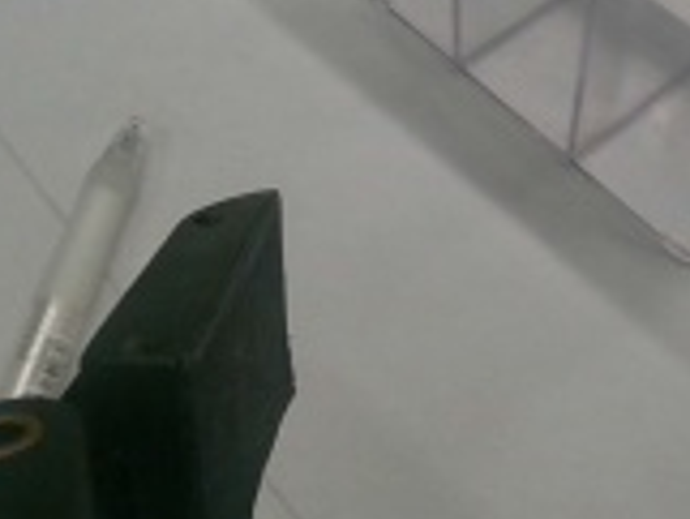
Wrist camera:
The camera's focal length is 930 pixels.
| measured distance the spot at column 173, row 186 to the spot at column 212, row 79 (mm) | 35 |
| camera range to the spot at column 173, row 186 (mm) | 233 |
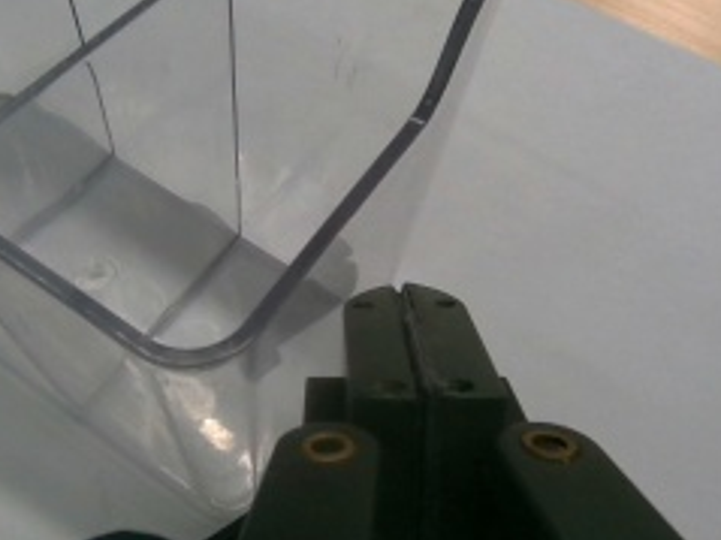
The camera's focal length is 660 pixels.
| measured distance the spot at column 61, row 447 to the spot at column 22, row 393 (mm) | 16 |
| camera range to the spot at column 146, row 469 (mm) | 129 |
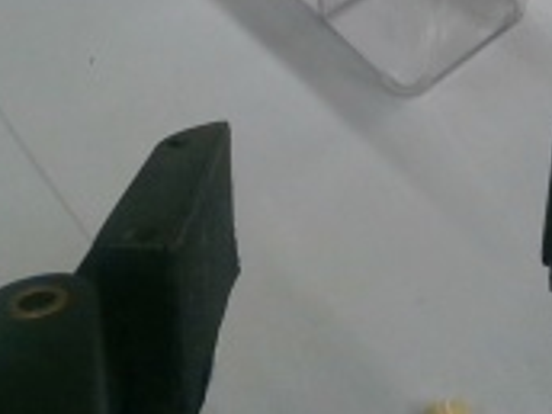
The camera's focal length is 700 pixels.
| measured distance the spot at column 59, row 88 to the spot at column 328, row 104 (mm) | 88 |
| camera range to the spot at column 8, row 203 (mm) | 214 |
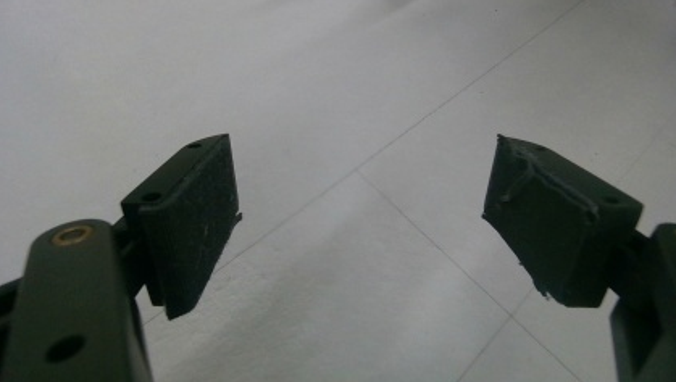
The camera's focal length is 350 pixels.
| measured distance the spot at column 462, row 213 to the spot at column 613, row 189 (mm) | 88 |
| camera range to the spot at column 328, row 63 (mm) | 207 |
